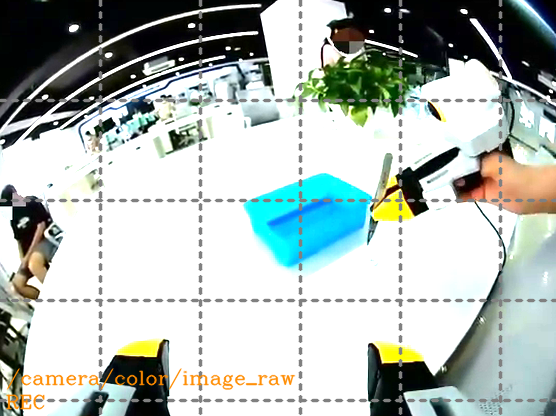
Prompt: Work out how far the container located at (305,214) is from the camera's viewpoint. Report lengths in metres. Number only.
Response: 0.380

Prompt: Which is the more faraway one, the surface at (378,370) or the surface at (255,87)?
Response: surface at (255,87)

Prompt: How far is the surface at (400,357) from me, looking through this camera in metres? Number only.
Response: 0.069

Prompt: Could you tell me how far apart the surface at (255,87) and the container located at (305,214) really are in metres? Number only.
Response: 2.764

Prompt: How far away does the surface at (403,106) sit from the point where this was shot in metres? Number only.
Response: 0.627

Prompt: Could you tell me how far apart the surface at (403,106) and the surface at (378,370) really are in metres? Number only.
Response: 0.819

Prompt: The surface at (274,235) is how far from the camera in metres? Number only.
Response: 0.267

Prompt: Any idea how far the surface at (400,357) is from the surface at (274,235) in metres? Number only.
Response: 0.210

